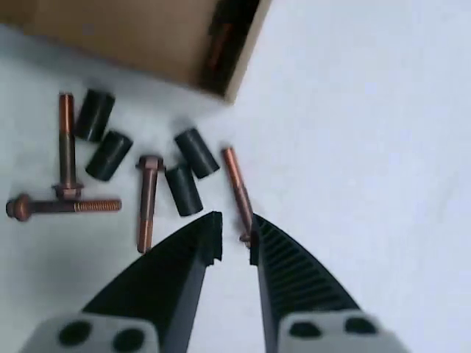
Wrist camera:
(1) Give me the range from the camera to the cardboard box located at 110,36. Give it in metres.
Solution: Around 0.217 metres.
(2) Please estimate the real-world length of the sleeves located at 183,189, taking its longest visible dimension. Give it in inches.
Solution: It's 1.4 inches long.
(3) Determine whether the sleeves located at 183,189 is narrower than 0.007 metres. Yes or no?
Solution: No
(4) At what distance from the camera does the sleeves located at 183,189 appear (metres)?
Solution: It's roughly 0.220 metres from the lens.
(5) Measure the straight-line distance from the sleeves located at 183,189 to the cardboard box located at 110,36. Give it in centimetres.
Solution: Around 11.0 centimetres, point to point.
